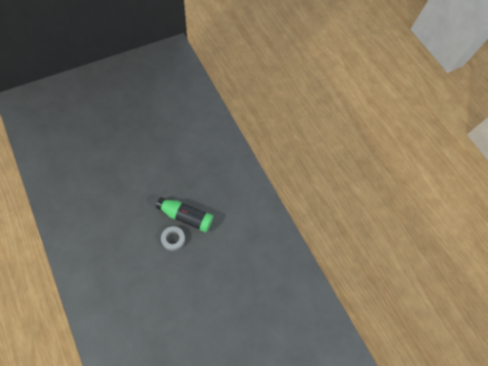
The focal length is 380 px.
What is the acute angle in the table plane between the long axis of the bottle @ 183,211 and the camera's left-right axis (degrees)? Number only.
22
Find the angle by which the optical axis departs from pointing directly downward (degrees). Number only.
24
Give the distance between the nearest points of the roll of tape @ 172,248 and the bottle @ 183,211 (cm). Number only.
1.5
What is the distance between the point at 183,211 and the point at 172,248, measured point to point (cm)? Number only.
9.0
